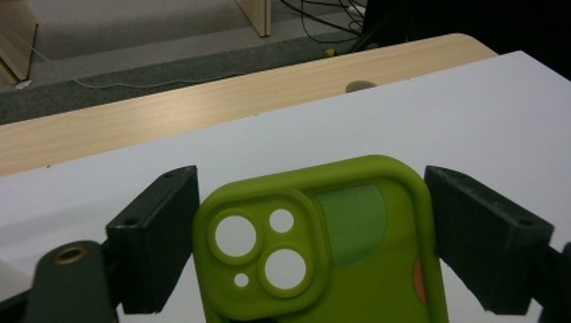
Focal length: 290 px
Prompt: How far does the camera sit from the case seen at x=317, y=248? Answer in a sentence.
Response: It's roughly 8.3 cm from the lens.

Prompt: So how far away from us is the spot at x=521, y=255 in this picture? Tell me briefly.
Response: 6.3 cm from the camera.

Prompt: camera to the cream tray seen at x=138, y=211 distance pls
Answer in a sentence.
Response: The camera can't see the cream tray from here.

